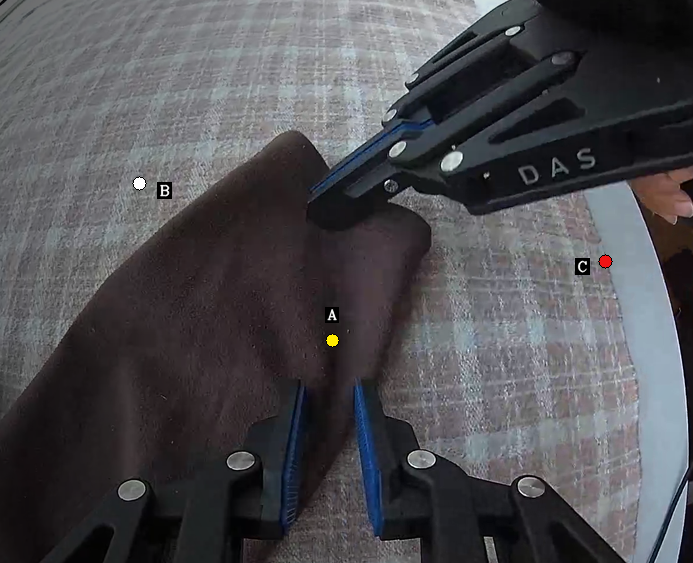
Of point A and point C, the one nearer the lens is point A.
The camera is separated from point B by 15.4 cm.
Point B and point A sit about 12.3 cm from each other.
